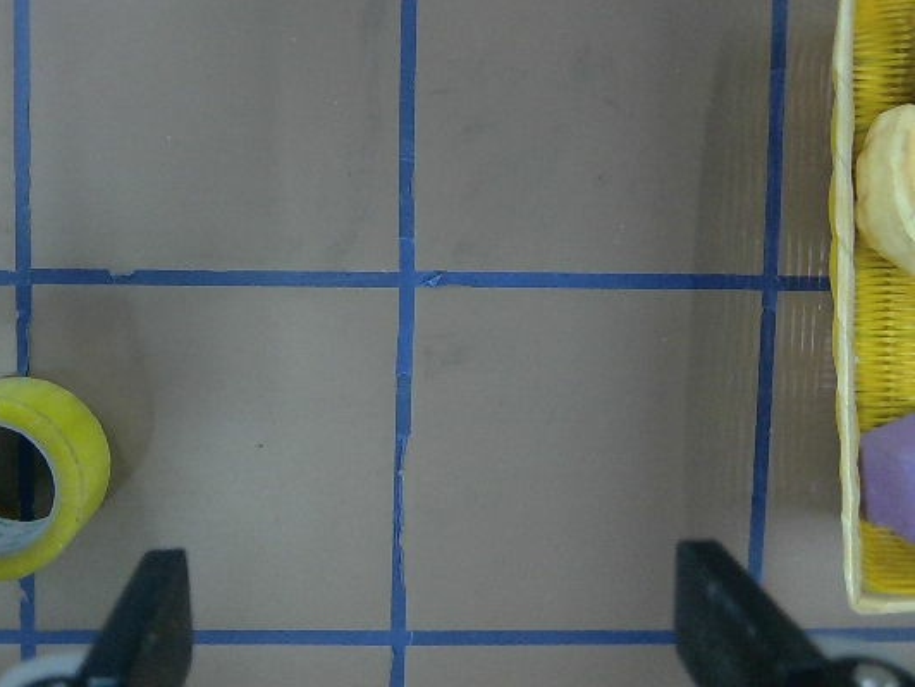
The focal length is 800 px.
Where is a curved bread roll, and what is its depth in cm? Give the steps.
Location: (886, 162)
Edge pixels: (885, 112), (885, 255)
Size in the image = 255 - 112 = 143 px
True size ≈ 8.6 cm
Depth = focal length · true size / size in the image = 800 · 8.6 / 143 = 48.1 cm
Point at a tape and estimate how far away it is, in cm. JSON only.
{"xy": [7, 550], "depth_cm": 47.4}
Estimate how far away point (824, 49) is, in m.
0.507
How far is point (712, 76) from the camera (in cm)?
50.7
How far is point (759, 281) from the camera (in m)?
0.517
